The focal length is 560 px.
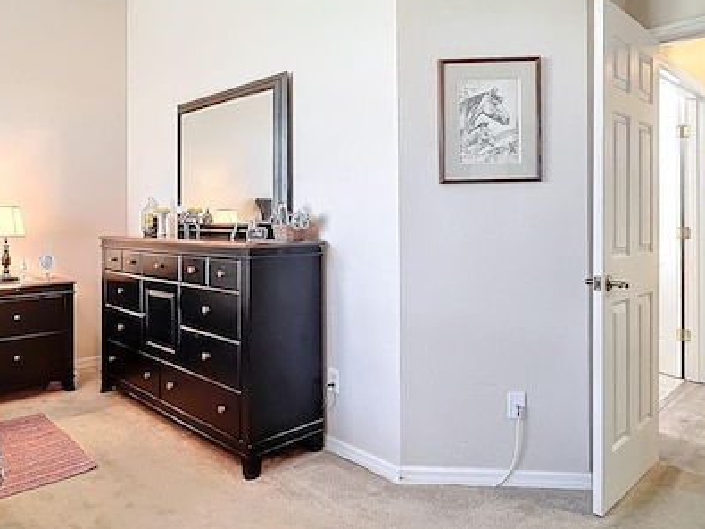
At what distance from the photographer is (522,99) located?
248cm

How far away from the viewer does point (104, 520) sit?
2202 millimetres

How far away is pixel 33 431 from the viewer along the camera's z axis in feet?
9.94

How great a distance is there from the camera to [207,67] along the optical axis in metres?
3.52

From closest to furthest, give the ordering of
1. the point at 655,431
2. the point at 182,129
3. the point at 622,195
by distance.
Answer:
the point at 622,195, the point at 655,431, the point at 182,129

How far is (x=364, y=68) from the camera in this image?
2630 mm

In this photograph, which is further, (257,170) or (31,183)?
(31,183)

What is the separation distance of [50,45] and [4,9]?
1.22 ft

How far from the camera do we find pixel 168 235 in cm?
377

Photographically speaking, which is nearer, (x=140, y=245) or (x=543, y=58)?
(x=543, y=58)

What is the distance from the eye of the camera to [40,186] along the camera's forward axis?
12.7ft

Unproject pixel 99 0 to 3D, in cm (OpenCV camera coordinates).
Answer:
(-200, -207, 406)

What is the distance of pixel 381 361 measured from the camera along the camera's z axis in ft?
8.91

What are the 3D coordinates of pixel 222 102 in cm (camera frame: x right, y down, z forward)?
(-83, -102, 340)

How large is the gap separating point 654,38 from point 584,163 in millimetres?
813

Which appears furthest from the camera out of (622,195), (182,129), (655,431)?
(182,129)

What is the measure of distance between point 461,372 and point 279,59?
189cm

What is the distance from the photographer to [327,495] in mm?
2495

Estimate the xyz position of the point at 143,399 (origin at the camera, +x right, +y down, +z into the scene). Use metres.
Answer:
(-1.26, 0.80, 3.32)

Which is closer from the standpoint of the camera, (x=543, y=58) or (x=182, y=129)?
(x=543, y=58)

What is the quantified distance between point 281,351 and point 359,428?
54cm

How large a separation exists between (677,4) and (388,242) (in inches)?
70.0

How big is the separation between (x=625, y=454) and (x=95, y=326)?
358 centimetres
